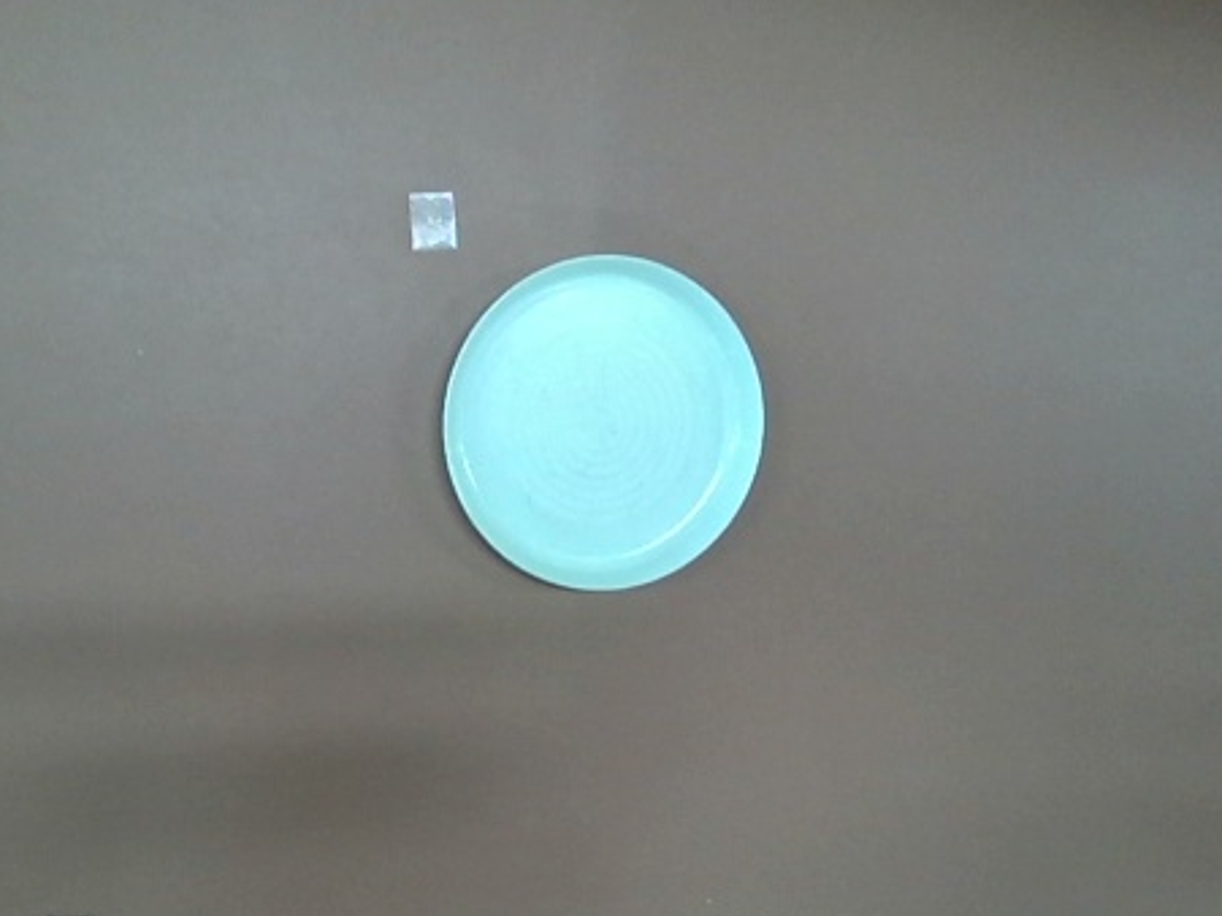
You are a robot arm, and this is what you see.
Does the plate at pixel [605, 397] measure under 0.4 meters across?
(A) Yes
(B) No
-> (A)
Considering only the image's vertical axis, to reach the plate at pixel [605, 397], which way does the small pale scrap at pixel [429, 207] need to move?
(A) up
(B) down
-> (B)
